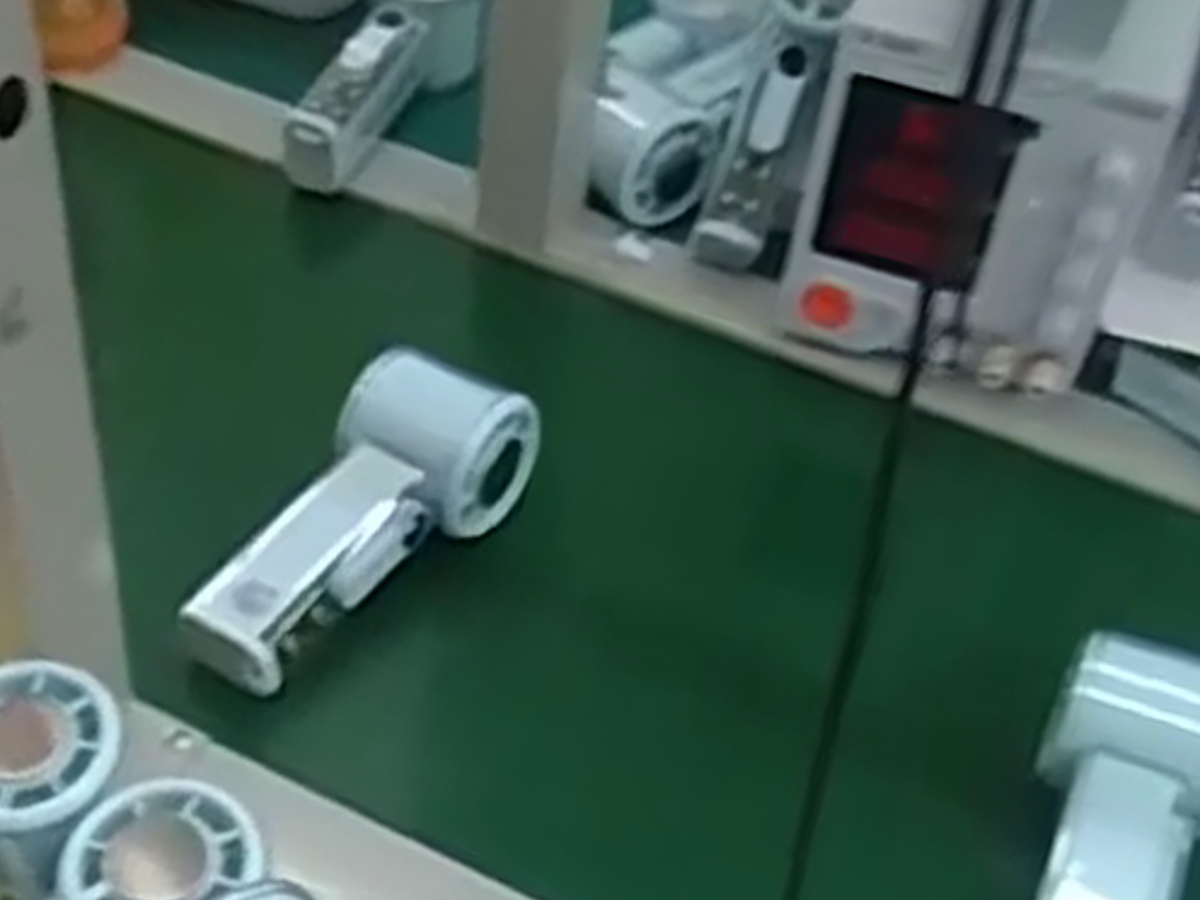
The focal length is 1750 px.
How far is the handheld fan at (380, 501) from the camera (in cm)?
63.2
